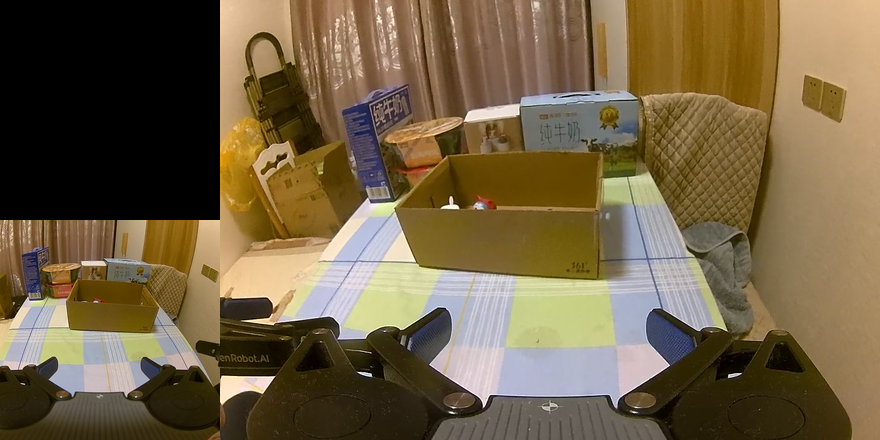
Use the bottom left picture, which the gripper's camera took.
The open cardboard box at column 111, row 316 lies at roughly 44.7 centimetres from the camera.
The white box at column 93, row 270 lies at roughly 60.6 centimetres from the camera.
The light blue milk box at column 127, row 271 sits 65.1 centimetres from the camera.
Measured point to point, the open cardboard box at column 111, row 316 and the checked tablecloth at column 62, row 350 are 20.9 centimetres apart.
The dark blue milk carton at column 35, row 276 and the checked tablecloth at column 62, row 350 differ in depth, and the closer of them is the checked tablecloth.
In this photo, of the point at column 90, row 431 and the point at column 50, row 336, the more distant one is the point at column 50, row 336.
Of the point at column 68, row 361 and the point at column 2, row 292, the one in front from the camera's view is the point at column 68, row 361.
